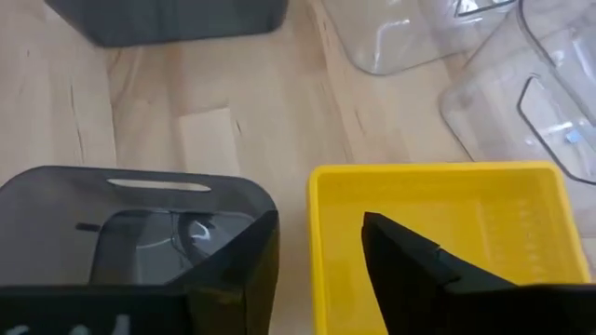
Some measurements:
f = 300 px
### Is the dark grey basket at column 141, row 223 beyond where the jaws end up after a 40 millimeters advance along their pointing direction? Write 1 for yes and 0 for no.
1

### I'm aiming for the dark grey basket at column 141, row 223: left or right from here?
left

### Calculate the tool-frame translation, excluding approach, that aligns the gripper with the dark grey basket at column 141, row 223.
124 millimeters left / 59 millimeters down

